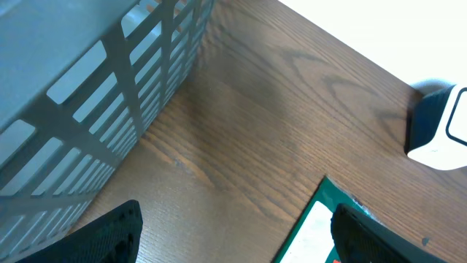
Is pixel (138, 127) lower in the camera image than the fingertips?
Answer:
no
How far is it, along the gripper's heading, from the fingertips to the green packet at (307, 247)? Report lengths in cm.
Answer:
14.9 cm
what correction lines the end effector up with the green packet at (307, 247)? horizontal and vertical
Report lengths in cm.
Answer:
right by 9.9 cm, then down by 21.0 cm
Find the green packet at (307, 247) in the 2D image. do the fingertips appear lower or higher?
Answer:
higher
